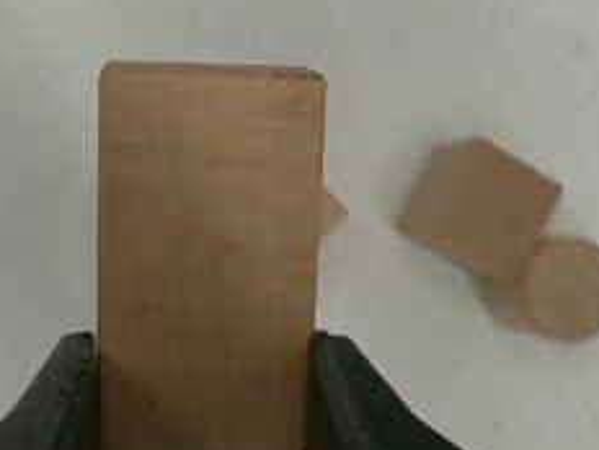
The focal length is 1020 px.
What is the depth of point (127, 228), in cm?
13.2
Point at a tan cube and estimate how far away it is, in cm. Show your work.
Pixel: (481, 205)
Edges: (423, 176), (539, 239)
Size in the image = sqrt((539 - 423)^2 + (239 - 176)^2) = 132 px
Actual size: about 3.7 cm
Depth = focal length * actual size / size in the image = 1020 * 3.7 / 132 = 28.6 cm
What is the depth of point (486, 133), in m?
0.30
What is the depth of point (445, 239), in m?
0.28
